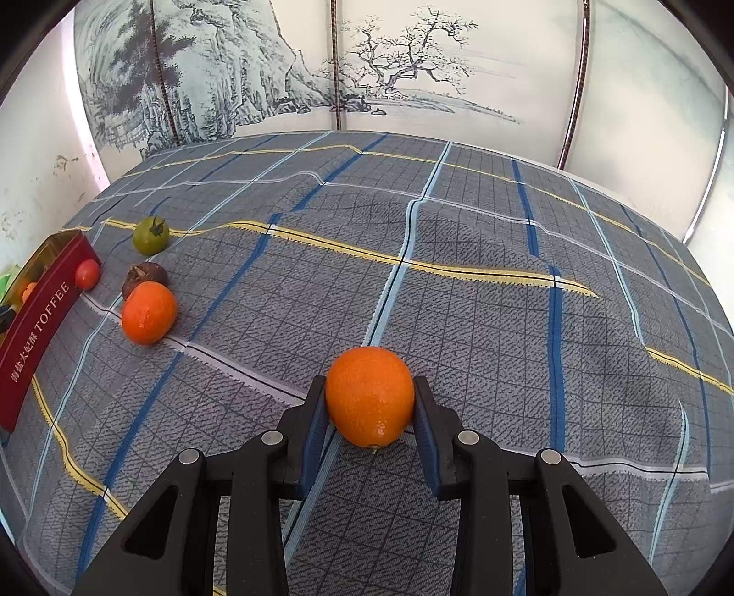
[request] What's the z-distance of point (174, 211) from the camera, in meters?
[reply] I'd estimate 0.262 m.
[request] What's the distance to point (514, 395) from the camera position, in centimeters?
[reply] Estimated at 12.5 cm.
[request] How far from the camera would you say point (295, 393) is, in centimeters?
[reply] Roughly 12.9 cm from the viewpoint.
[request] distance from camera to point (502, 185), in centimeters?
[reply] Looks like 28.2 cm.
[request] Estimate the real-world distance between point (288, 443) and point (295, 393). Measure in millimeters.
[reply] Around 53 mm, point to point.
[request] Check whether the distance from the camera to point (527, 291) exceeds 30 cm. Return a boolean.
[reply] false
